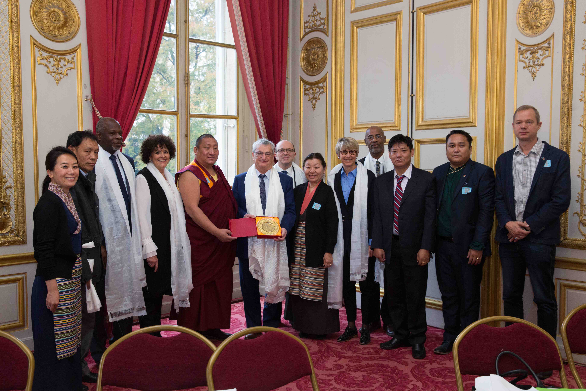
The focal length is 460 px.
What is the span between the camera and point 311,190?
3564 millimetres

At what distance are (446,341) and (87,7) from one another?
378 cm

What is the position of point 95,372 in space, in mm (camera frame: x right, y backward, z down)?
(-1248, -2896, 1119)

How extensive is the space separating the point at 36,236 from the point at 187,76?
2.69m

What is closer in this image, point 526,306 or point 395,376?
point 395,376

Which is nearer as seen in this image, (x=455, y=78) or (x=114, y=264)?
(x=114, y=264)

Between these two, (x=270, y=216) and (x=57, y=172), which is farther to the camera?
(x=270, y=216)

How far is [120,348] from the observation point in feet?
5.02

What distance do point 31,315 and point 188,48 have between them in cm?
302

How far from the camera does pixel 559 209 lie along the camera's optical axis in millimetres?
2951

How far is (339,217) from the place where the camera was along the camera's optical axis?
3.54 metres

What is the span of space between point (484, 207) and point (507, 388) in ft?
7.02

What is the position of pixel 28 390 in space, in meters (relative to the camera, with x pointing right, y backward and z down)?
(-0.83, -1.44, 0.61)

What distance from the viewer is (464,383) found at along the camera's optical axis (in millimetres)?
2859

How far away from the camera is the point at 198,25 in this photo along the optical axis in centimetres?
461

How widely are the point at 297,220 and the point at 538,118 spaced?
1821 millimetres

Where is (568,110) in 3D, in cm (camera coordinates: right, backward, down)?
(198, -328, -61)

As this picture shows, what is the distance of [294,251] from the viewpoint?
3588 millimetres

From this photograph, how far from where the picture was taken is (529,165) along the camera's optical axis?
309 centimetres

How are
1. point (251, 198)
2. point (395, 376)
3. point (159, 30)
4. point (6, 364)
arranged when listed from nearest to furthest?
1. point (6, 364)
2. point (395, 376)
3. point (251, 198)
4. point (159, 30)

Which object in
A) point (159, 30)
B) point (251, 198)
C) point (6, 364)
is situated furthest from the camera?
point (159, 30)

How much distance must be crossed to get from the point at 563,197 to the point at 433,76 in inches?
65.3

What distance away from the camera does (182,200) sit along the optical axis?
10.7 feet
